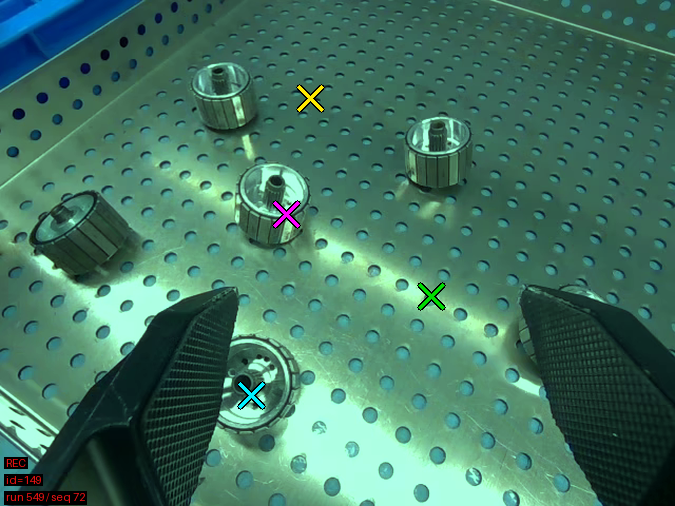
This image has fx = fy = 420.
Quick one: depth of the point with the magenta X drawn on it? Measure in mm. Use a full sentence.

In this image, the depth of the point with the magenta X drawn on it is roughly 207 millimetres.

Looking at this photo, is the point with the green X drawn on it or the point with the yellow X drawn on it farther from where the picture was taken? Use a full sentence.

Between the point with the green X drawn on it and the point with the yellow X drawn on it, the object deeper in the scene is the point with the yellow X drawn on it.

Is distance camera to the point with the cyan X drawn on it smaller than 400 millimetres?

yes

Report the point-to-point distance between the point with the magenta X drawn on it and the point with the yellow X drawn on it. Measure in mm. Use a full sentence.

Taking depth into account, the point with the magenta X drawn on it and the point with the yellow X drawn on it are 118 millimetres apart.

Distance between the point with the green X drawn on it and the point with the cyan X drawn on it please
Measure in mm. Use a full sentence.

Between the point with the green X drawn on it and the point with the cyan X drawn on it, the distance is 101 millimetres.

